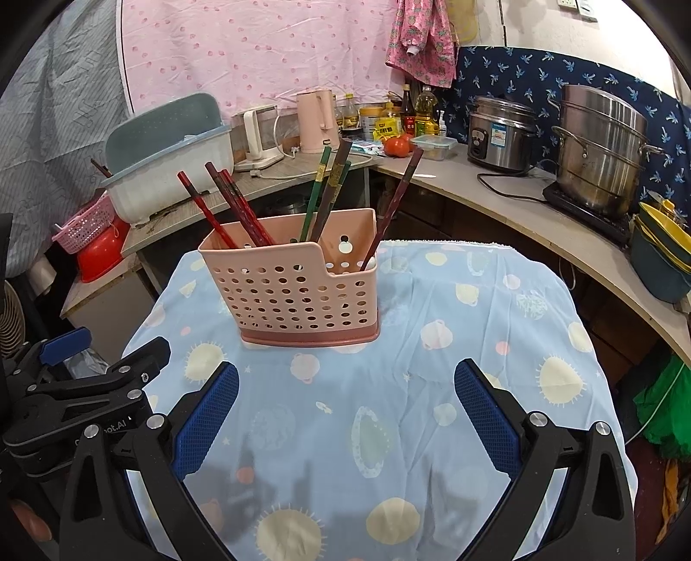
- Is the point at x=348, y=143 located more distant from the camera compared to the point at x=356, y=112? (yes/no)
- No
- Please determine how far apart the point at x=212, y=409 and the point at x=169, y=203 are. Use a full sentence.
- The estimated distance from the point at x=169, y=203 to the point at x=212, y=409 is 74.7cm.
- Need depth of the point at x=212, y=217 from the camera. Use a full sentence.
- The point at x=212, y=217 has a depth from the camera of 27.8cm.
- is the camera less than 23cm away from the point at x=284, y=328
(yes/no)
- No
